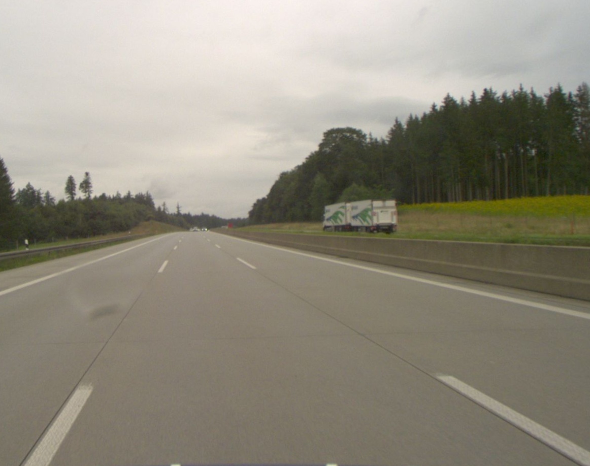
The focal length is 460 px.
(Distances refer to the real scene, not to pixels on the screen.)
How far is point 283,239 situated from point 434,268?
2289 cm

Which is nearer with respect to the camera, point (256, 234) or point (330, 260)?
point (330, 260)

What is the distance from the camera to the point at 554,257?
11.1 m

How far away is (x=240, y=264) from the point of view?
1950cm

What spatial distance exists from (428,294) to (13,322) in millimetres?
8891

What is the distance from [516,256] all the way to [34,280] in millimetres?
14107

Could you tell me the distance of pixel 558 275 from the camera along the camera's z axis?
10998 mm

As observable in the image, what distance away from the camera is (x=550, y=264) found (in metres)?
11.2

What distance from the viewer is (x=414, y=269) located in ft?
54.5

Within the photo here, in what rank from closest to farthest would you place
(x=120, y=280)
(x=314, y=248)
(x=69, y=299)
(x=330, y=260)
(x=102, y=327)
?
1. (x=102, y=327)
2. (x=69, y=299)
3. (x=120, y=280)
4. (x=330, y=260)
5. (x=314, y=248)

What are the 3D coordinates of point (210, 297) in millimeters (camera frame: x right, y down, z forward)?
(-2094, 1522, 10774)

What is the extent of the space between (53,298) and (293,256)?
14.5 metres

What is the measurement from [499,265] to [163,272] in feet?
34.4

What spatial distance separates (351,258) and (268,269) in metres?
5.94

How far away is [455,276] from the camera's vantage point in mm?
14341

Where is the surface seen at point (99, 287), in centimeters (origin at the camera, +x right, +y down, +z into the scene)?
(-582, 161, 1272)

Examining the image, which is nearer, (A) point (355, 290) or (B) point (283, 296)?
(B) point (283, 296)

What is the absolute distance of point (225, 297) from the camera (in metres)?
10.8

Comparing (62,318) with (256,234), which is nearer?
(62,318)

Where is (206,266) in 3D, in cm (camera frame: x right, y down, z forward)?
(-378, 139, 1862)

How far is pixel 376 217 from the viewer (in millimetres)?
51623

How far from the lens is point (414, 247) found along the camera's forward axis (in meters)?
16.8

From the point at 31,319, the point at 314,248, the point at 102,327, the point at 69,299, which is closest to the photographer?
the point at 102,327
